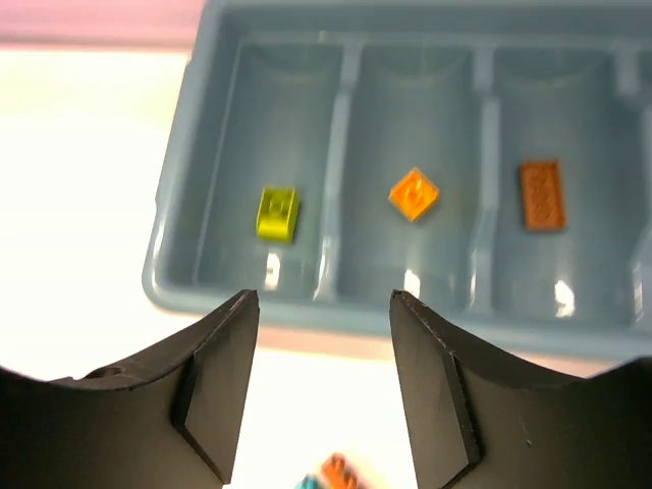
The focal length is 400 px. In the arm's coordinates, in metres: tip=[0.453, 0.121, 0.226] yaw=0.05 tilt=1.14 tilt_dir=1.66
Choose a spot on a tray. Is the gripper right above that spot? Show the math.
Tray: pixel (318, 99)
Spot straight below the gripper: (344, 327)
Gap right in the image: about -0.027 m
Gap up in the image: about 0.239 m
Image right, in the arm's axes = (cos(yaw), sin(yaw)) = (cos(0.05), sin(0.05)) = (0.999, 0.050)
Image up, in the arm's axes = (-sin(yaw), cos(yaw)) = (-0.050, 0.999)
Move = gap right * image right + gap up * image up = -0.027 * (0.999, 0.050) + 0.239 * (-0.050, 0.999) = (-0.039, 0.237) m
New position = tip + move = (0.453, 0.121) + (-0.039, 0.237) = (0.414, 0.358) m
Length of the move = sqrt((-0.039)^2 + 0.237^2) = 0.240 m
Lined up (within 0.02 m)? 0.240 >= 0.02, so no
